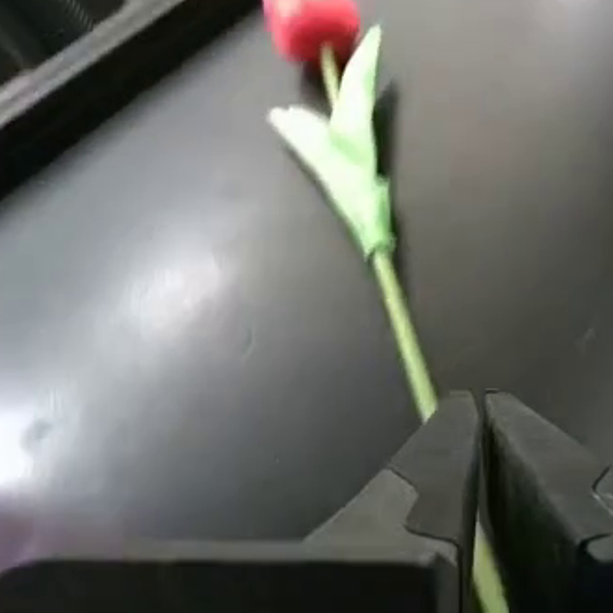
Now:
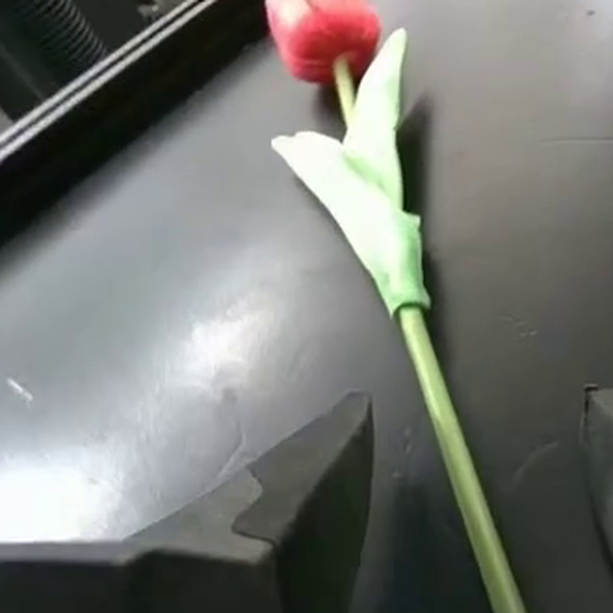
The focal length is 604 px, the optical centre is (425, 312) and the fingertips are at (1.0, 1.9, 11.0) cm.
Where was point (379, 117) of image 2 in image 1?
[359, 104]
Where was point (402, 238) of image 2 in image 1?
[376, 198]
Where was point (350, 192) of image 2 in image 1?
[336, 164]
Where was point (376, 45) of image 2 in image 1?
[356, 36]
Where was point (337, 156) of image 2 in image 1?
[325, 135]
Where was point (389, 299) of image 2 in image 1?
[365, 244]
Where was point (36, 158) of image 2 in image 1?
[35, 121]
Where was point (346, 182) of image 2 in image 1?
[333, 156]
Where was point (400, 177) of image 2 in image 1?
[374, 151]
